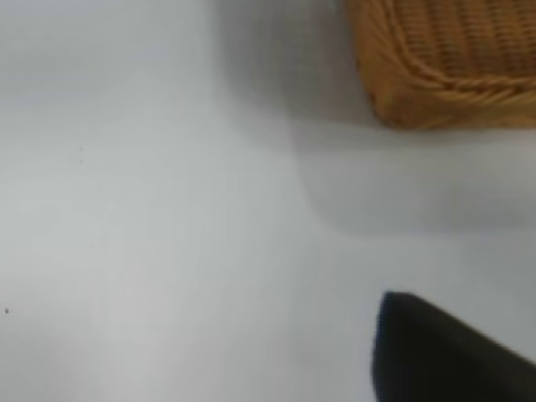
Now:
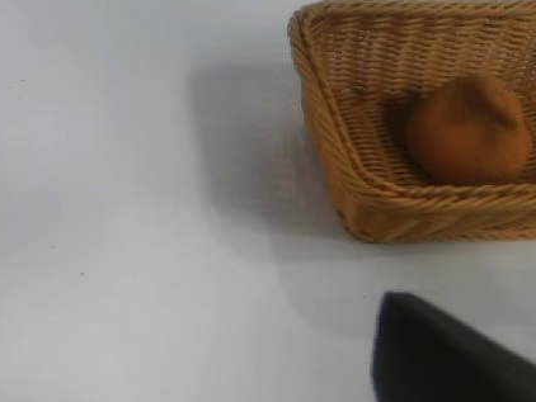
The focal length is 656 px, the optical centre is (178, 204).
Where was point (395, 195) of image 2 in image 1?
[442, 88]
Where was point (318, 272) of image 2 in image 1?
[340, 160]
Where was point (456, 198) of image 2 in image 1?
[511, 91]
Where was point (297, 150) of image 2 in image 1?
[327, 14]
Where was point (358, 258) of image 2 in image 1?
[385, 145]
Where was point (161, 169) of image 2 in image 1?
[171, 34]
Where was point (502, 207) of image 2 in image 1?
out of view
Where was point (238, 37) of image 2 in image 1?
out of view
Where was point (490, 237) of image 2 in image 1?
[534, 126]
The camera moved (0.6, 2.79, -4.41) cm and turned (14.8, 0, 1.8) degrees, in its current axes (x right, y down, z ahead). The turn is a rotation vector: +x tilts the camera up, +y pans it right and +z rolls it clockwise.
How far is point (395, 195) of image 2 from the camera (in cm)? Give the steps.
Same point in image 1: (442, 88)
Lens distortion: small
Corrected for the turn = (442, 88) rotated by (-14.8, 0, -1.8) degrees = (437, 251)
Shift in y = 251 - 195 = 56 px
Pixels from centre = 251 - 204 = 47 px
Depth = (focal length * move down - pixels from centre * move ahead) / shift = (656 * 2.79 - 47 * (-4.41)) / 56 = (1830.24 - (-207.27)) / 56 = 2037.51 / 56 = 36.4 cm
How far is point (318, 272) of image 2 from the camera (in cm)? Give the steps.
Same point in image 1: (340, 160)
Lens distortion: small
Corrected for the turn = (340, 160) rotated by (-14.8, 0, -1.8) degrees = (344, 326)
Shift in y = 326 - 272 = 54 px
Pixels from centre = 326 - 204 = 122 px
Depth = (focal length * move down - pixels from centre * move ahead) / shift = (656 * 2.79 - 122 * (-4.41)) / 54 = (1830.24 - (-538.02)) / 54 = 2368.26 / 54 = 43.9 cm
